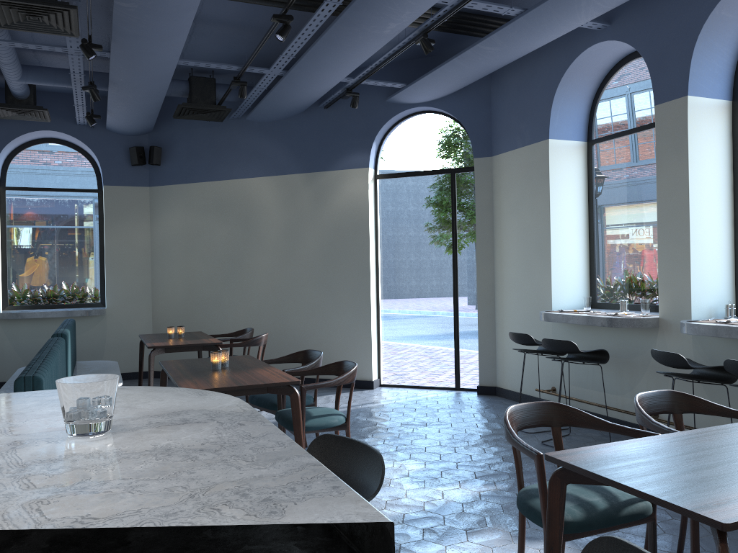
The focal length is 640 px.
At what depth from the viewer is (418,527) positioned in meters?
3.49

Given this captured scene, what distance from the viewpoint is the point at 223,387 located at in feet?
12.1

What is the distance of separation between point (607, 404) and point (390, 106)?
13.6ft

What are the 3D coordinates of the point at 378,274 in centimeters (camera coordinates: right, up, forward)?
(12, 2, 789)

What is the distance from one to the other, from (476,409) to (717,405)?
3558 millimetres

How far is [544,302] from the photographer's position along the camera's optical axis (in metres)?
6.37

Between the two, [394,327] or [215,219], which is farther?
[215,219]

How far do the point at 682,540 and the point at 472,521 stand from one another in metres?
1.05

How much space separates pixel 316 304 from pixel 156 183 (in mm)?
2977

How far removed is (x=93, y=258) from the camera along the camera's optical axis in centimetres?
913

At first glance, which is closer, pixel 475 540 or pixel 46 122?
pixel 475 540

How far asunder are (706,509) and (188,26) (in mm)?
5002

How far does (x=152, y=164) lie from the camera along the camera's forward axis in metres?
8.85

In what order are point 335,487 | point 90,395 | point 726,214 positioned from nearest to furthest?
point 335,487 < point 90,395 < point 726,214

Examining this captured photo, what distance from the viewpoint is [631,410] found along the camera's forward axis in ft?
17.6

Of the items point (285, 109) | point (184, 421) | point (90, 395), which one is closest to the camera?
point (90, 395)

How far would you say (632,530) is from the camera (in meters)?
3.39

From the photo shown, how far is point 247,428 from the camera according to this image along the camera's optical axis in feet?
3.99

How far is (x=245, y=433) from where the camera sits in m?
1.18

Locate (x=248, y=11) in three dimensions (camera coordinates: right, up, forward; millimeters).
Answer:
(-1140, 2507, 6034)

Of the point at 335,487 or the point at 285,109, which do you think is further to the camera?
the point at 285,109

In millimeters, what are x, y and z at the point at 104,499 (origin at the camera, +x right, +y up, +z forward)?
(-347, -292, 836)

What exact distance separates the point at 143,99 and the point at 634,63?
16.7ft
